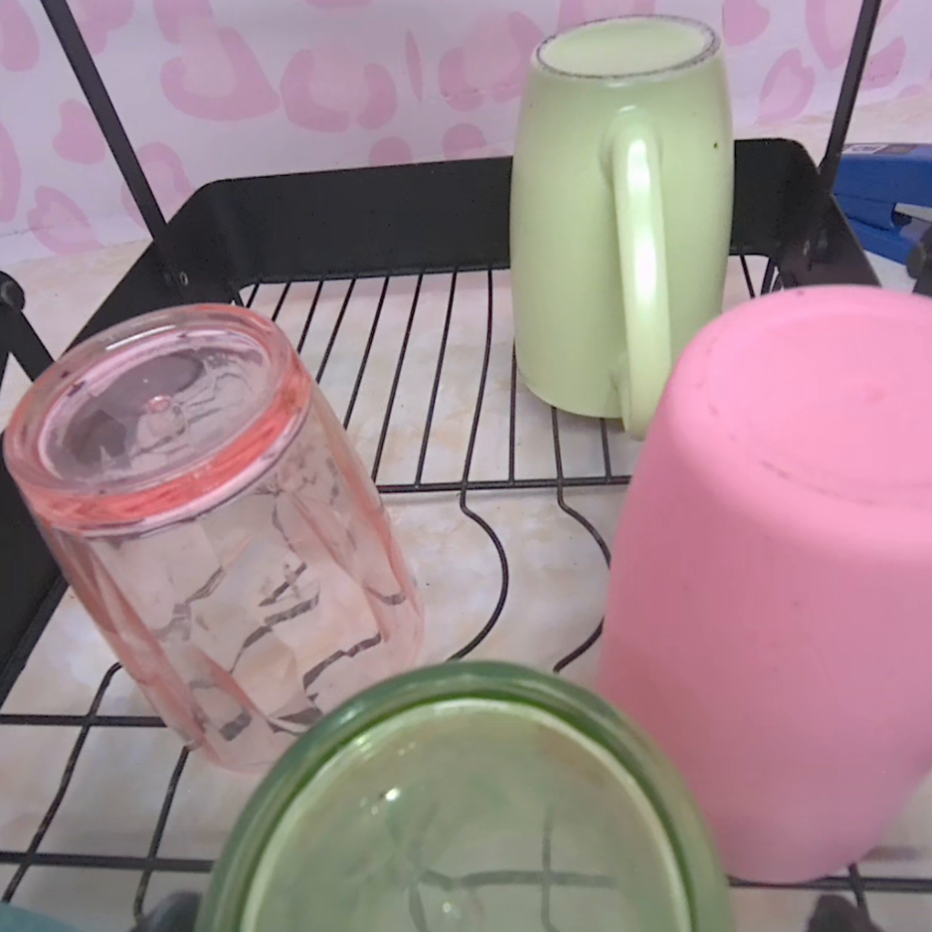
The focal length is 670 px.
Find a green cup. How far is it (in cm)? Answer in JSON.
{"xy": [625, 139], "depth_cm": 19.2}
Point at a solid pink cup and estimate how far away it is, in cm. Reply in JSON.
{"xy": [856, 474], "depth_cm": 9.2}
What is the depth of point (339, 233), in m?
0.338
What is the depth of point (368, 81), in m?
0.450
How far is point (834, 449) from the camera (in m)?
0.095
